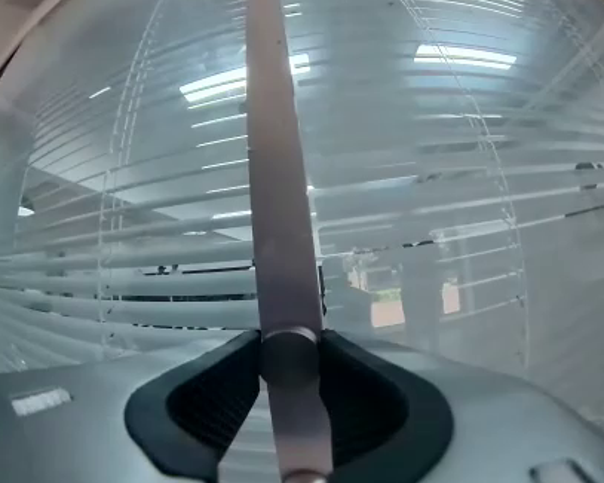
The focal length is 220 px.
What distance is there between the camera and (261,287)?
0.364ft

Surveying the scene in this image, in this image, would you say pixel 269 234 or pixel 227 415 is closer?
pixel 227 415

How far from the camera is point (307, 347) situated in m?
0.10

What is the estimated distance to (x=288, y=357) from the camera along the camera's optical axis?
0.10m

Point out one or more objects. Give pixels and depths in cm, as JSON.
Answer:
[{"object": "tilt knob", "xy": [290, 378], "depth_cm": 10.3}]

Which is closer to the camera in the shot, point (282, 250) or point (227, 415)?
point (227, 415)

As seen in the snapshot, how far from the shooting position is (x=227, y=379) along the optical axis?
3.18 inches

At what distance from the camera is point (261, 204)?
11.3 cm

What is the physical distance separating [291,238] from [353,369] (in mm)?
65

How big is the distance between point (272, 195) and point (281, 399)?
0.354 ft

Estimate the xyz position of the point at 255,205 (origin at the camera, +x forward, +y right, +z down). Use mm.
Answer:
(113, -24, -18)

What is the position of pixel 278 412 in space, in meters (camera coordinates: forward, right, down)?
(0.100, -0.012, 0.088)

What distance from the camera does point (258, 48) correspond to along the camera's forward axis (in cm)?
11.8

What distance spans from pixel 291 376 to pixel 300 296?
41 mm

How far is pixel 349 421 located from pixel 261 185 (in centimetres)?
11.4

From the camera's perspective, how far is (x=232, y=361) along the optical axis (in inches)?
3.29

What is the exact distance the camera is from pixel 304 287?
0.11 metres
